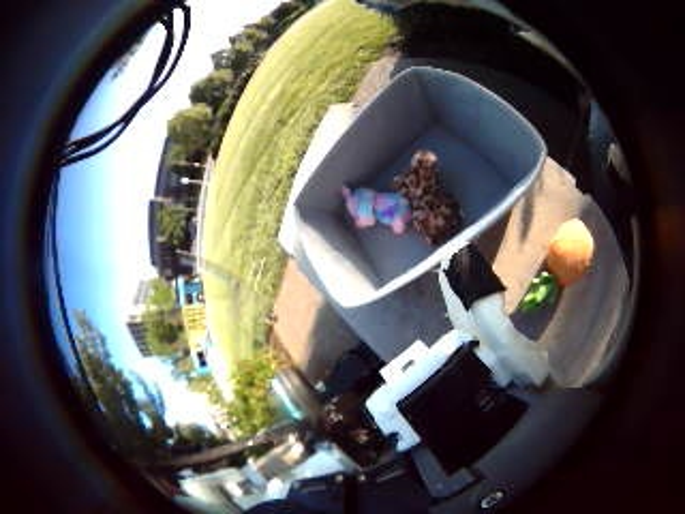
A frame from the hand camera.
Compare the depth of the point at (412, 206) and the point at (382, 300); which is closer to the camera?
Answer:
Looks like the point at (412, 206).
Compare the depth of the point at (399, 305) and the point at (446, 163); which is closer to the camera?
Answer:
Looks like the point at (446, 163).
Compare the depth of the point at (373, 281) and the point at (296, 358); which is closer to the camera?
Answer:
Looks like the point at (373, 281).
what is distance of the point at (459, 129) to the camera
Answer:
Roughly 8.3 inches.
